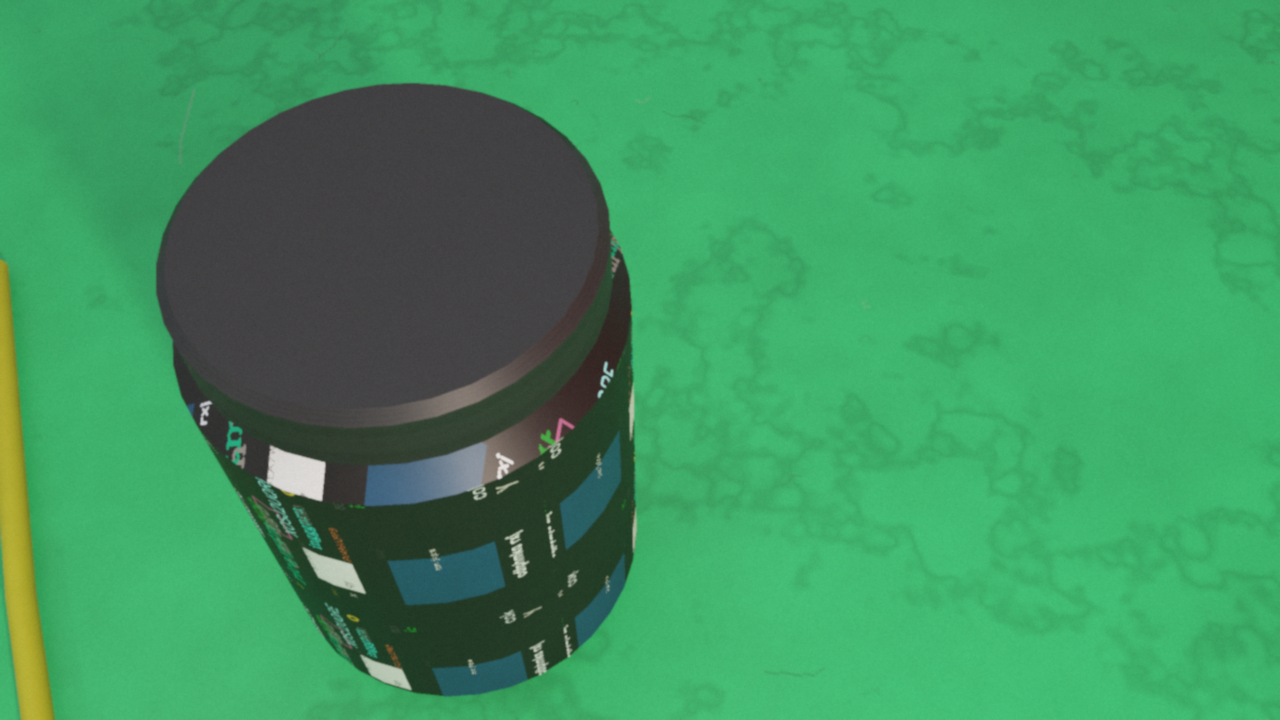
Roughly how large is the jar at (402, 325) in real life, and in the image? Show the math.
Physical size ≈ 12.9 cm
Opposite edges: (336, 93), (505, 687)
Size in pixels = √((505 − 336)² + (687 − 93)²) = 618 px
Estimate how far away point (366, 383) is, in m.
0.175
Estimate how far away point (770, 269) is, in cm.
33.3
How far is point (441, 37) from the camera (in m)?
0.392
